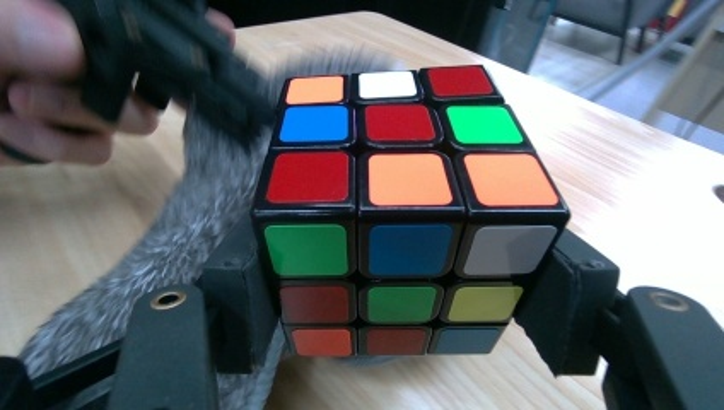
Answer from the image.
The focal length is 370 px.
Find the distance between point x=429, y=19 and the camera.
Answer: 135.6 centimeters
Find the distance between the cube seen at x=402, y=180 and the camera.
Answer: 6.9 centimeters
Find the distance between point x=291, y=166 and the camera.
Answer: 7.2 centimeters
Find the distance between point x=644, y=31 and the camera.
Answer: 287.2 centimeters
Find the distance between point x=550, y=120 and the camera.
Answer: 39.5 centimeters
